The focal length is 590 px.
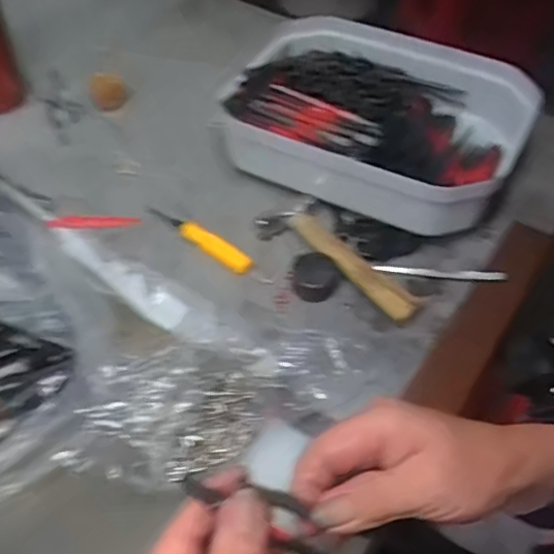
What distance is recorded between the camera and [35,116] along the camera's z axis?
623 millimetres

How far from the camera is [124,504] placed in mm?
354

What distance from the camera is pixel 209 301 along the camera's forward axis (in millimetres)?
476

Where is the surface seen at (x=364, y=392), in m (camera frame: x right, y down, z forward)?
(0.062, 0.082, 0.419)

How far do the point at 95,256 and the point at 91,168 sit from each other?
0.136 m

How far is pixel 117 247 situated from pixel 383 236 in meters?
0.234

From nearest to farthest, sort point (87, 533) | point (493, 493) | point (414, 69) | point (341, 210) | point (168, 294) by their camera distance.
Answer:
point (493, 493) < point (87, 533) < point (168, 294) < point (341, 210) < point (414, 69)

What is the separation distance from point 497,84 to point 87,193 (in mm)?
434

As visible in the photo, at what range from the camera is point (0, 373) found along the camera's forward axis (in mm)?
420

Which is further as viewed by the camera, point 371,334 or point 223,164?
point 223,164

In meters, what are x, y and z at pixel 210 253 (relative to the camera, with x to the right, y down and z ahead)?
(-0.058, -0.020, 0.513)

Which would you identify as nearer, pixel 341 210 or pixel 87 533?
pixel 87 533

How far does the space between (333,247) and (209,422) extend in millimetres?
185

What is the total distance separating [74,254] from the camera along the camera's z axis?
0.507 metres

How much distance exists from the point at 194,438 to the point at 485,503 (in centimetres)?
19.4

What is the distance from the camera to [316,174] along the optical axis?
518 millimetres

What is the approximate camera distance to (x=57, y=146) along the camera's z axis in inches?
24.11

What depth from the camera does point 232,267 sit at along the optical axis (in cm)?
50.7

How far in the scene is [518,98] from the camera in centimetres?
59.3

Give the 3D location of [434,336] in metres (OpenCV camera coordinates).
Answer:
(0.122, 0.046, 0.456)

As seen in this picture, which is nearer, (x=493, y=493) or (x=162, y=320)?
(x=493, y=493)

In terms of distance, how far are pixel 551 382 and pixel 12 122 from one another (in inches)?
22.38

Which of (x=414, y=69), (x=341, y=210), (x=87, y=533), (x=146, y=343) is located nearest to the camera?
(x=87, y=533)
